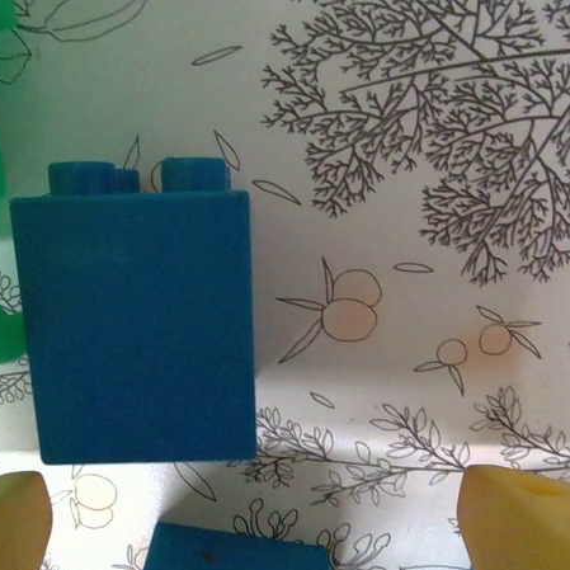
Moving your eyes downward from the top of the picture, which do you hit first: the blue block at (198, 568) or the blue lego at (136, 279)?
[A] the blue lego [B] the blue block
[A] the blue lego
In which direction, right or left, would the blue block at (198, 568) travel across the frame if it were brought toward the middle?
[A] right [B] left
[A] right
Of the statements the blue block at (198, 568) is nearer or the blue lego at (136, 279) is nearer, regarding closeness to the lens, which one holds?
[A] the blue lego is nearer [B] the blue block is nearer
[A] the blue lego is nearer
